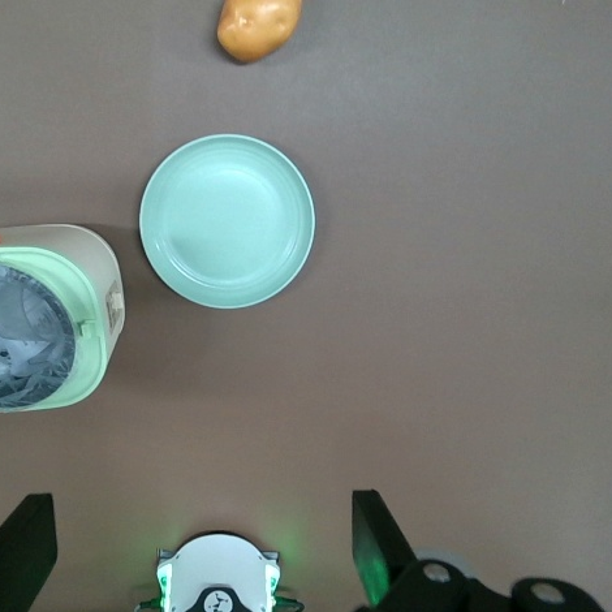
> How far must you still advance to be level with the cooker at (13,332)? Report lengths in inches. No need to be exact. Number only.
11
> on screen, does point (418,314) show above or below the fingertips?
above
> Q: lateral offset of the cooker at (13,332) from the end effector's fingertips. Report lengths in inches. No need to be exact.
7 to the left
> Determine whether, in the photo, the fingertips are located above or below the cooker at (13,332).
below
